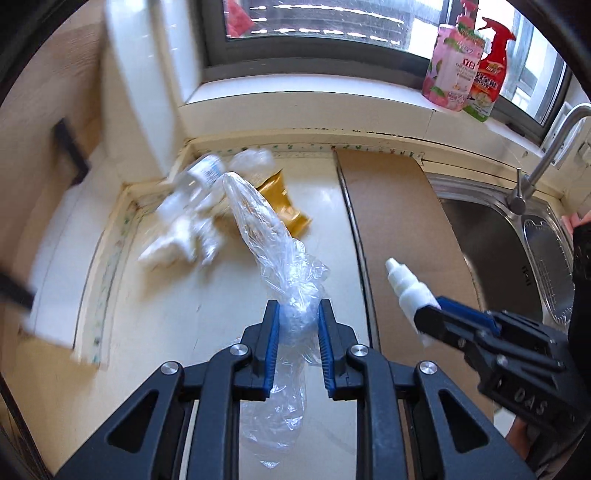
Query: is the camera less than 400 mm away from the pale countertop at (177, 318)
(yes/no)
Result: Yes.
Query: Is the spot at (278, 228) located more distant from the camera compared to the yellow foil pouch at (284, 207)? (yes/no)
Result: No.
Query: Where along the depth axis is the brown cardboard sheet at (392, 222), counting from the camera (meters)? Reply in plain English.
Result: The camera sees the brown cardboard sheet at (392, 222) at a depth of 0.29 m.
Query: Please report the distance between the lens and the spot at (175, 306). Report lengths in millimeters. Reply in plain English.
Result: The camera is separated from the spot at (175, 306) by 234 mm.
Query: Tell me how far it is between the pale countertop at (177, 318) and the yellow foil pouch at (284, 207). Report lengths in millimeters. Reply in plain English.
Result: Going straight from the pale countertop at (177, 318) to the yellow foil pouch at (284, 207) covers 183 mm.
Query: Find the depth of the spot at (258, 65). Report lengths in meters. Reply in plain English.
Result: The spot at (258, 65) has a depth from the camera of 0.32 m.
